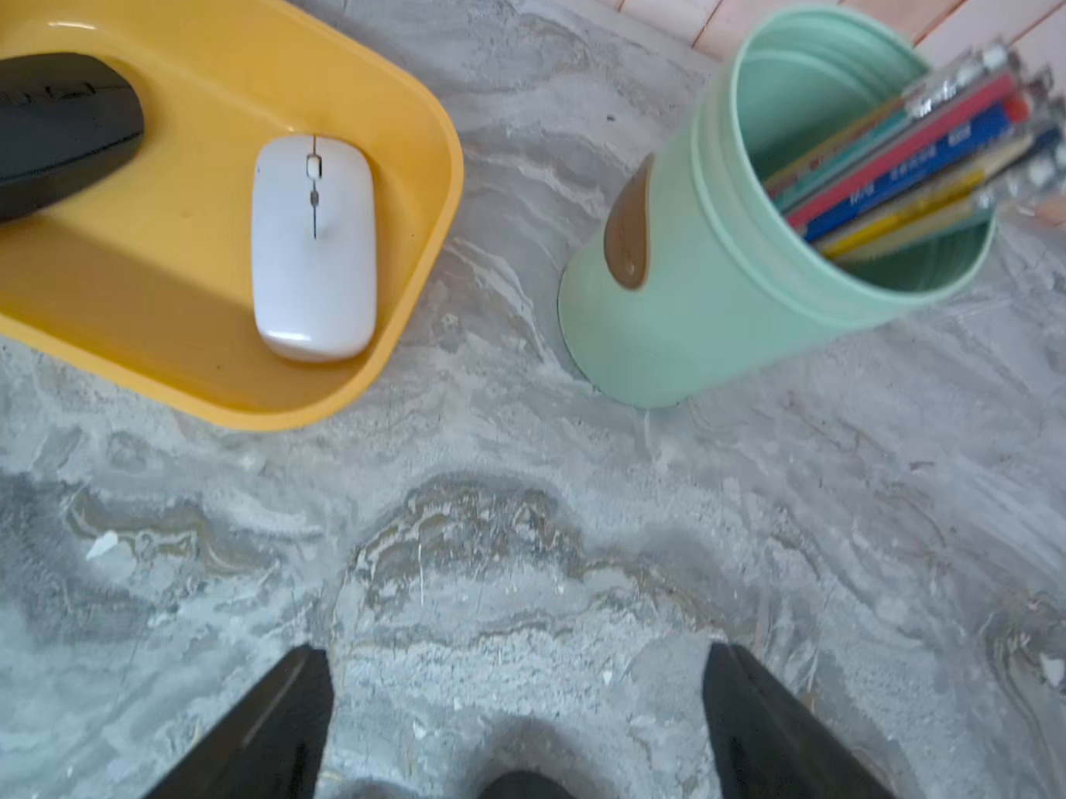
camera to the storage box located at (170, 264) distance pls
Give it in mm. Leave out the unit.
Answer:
254
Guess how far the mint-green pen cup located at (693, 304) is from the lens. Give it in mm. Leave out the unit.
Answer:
214
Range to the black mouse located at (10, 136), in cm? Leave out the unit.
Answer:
22.0
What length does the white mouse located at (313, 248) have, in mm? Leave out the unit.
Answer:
110
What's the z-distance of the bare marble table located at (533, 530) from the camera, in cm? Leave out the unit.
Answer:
27.6
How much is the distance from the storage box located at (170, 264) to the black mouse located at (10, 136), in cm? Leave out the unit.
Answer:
7.2
